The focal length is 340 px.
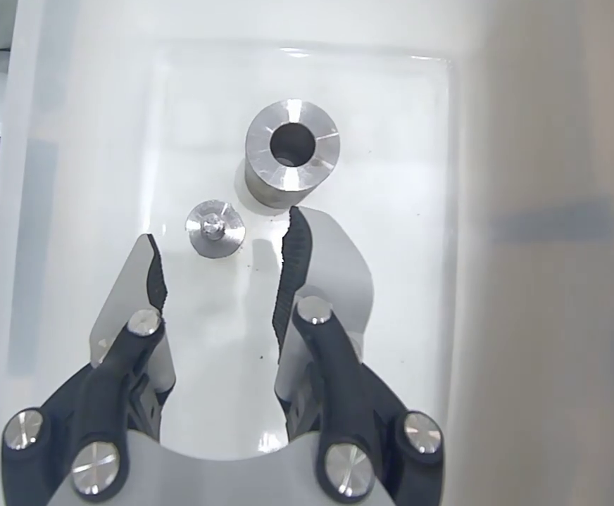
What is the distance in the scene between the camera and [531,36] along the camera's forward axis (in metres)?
0.147

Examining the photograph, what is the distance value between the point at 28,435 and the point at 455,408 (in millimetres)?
193

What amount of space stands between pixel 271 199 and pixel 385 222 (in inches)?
2.72

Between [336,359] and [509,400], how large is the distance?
0.117 meters

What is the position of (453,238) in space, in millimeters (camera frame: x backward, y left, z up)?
(-197, -77, 8)

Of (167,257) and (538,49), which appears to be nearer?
(538,49)

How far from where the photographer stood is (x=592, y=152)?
124mm

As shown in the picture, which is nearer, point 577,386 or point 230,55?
point 577,386

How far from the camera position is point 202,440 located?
0.590 feet

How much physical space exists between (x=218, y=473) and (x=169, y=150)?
0.542 ft

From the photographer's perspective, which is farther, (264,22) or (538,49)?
(264,22)

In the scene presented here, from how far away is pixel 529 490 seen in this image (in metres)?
0.142

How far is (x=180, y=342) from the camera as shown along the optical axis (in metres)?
0.178

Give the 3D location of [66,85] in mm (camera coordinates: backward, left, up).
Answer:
(-101, 84, 59)

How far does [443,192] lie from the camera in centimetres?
19.8

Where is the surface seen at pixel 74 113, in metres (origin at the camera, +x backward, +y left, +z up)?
(-0.109, 0.086, 0.052)

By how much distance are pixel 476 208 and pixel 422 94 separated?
2.78 inches

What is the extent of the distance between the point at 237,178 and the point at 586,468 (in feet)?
0.593

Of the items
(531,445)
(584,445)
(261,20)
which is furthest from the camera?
(261,20)

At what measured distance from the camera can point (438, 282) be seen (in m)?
0.198

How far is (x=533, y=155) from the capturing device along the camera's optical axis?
0.488ft

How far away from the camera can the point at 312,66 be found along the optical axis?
7.45 inches

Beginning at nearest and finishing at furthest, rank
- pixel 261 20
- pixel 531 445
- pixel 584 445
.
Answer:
pixel 584 445, pixel 531 445, pixel 261 20
